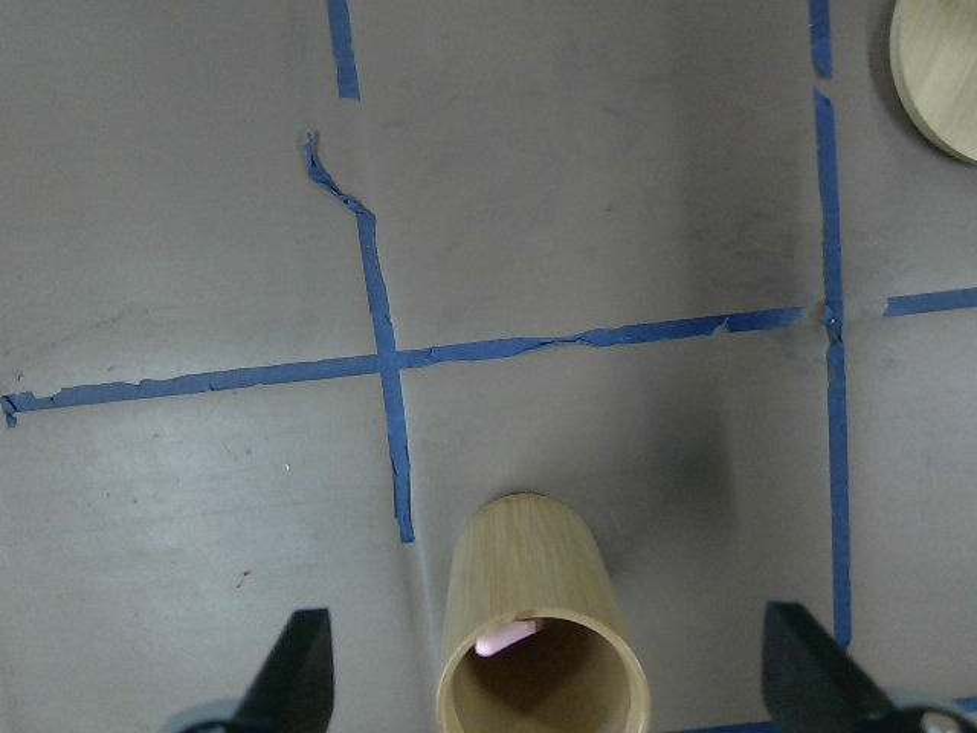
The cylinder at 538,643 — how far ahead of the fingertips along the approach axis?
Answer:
Approximately 0.199 meters.
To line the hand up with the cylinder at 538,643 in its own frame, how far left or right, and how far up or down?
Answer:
0.011 meters to the right, then 0.105 meters down.
